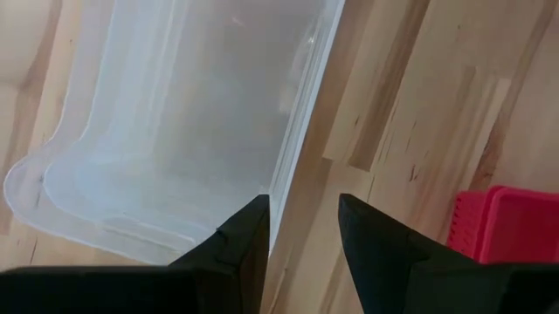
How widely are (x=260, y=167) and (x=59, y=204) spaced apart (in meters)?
0.20

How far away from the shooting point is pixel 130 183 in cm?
26.4

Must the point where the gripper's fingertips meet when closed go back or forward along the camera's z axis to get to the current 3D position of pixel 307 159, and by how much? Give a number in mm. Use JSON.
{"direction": "forward", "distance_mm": 144}

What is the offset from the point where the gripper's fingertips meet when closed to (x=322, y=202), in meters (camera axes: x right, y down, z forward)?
(0.027, 0.020, 0.147)

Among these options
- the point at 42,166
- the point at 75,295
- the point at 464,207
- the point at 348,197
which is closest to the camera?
the point at 75,295

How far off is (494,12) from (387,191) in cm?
17.5

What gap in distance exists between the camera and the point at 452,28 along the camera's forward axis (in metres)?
0.24

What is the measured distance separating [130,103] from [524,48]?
34.6 centimetres

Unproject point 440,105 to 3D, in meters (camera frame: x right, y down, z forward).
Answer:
(0.138, -0.047, 0.243)

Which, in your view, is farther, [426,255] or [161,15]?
[161,15]

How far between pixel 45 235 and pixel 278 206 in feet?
0.75

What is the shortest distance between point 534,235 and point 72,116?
0.42 m

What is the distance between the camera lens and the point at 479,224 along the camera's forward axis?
0.20 m

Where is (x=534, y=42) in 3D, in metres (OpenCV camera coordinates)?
(0.212, -0.099, 0.235)

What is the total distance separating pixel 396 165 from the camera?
25.0 centimetres

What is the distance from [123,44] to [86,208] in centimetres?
15.7

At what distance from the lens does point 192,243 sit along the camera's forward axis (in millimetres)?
266

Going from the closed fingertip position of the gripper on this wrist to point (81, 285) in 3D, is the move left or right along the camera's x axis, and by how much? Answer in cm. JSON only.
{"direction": "left", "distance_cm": 3.5}

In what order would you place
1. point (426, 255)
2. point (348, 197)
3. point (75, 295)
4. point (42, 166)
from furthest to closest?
point (42, 166)
point (348, 197)
point (426, 255)
point (75, 295)

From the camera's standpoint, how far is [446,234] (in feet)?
0.83

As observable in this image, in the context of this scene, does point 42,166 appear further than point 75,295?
Yes

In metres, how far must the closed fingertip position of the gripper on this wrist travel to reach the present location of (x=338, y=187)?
0.15

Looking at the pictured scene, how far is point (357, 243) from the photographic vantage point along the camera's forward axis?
0.281 feet

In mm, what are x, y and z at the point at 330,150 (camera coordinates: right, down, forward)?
(43, -8, 252)

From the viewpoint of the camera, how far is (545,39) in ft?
0.77

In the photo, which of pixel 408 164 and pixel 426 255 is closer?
pixel 426 255

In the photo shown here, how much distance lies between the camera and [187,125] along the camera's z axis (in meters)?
0.26
